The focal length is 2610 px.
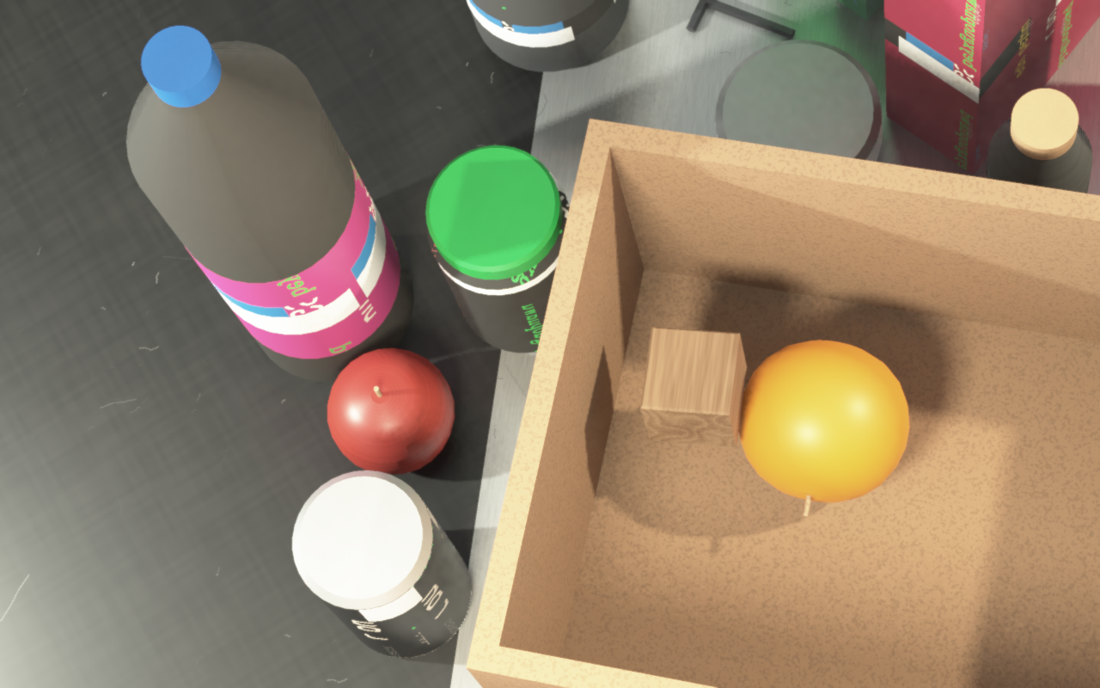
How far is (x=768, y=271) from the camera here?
1.315 meters

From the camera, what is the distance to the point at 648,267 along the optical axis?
4.426 ft

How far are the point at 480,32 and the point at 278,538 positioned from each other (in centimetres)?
29.0

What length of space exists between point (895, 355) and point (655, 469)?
5.31 inches

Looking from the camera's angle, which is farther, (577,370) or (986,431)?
(986,431)

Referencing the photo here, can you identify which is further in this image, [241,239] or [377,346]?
[377,346]

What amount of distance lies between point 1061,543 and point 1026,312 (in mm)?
115

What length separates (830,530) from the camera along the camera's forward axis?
1.298m

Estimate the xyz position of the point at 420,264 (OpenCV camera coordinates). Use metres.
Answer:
(-0.068, -0.042, 1.375)

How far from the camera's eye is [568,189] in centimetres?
137.6

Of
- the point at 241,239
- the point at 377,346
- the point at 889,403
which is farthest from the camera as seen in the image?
the point at 377,346

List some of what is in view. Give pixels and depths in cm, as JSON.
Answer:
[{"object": "bottle", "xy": [267, 201], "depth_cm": 113.9}, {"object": "can", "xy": [381, 563], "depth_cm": 119.9}]

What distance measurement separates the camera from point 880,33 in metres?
1.381

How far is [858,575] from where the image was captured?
1.289 m

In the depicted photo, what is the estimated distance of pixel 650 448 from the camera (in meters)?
1.323

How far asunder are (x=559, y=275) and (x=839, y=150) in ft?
0.705

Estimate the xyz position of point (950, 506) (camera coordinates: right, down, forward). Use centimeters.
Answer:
(19.9, 8.1, 129.4)

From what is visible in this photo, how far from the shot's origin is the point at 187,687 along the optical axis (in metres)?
1.320
